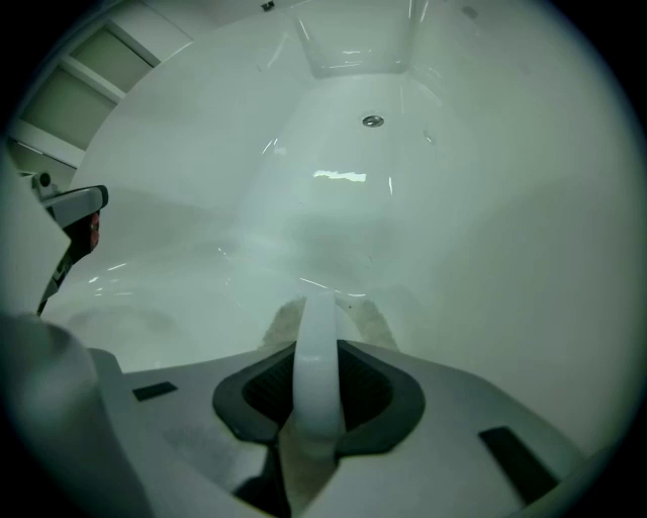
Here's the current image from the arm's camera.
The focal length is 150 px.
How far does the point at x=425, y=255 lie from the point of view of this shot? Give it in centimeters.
26.1
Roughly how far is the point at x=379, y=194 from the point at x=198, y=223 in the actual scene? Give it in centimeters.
47.5
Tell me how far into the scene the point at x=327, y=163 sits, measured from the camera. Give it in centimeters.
36.4
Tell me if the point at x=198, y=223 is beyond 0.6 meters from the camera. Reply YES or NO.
NO
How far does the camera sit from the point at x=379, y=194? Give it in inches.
12.1
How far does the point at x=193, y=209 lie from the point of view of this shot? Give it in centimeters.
33.2
